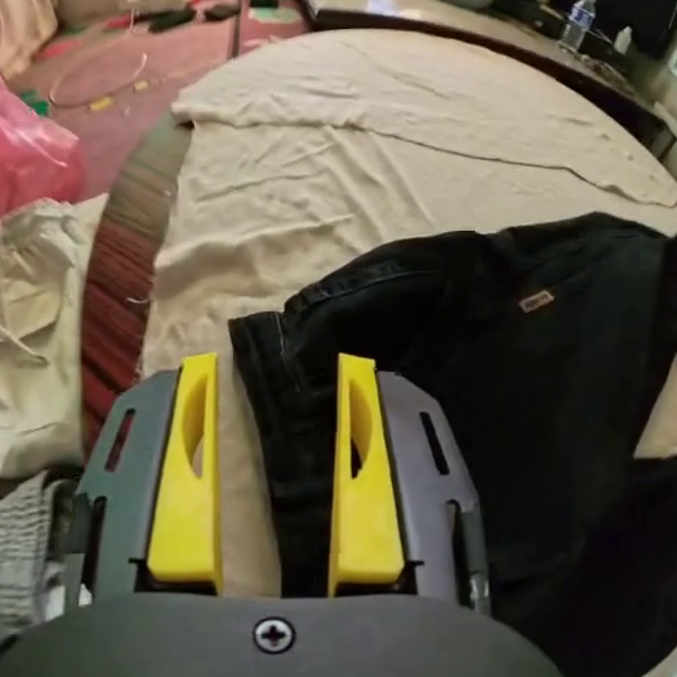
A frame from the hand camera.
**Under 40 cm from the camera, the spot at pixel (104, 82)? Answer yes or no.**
no

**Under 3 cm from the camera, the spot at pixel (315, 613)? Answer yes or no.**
no

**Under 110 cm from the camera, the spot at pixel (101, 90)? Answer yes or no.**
yes

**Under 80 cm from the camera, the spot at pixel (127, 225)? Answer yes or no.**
yes

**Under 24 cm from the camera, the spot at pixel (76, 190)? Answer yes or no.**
no

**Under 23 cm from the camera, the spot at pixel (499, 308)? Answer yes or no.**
no

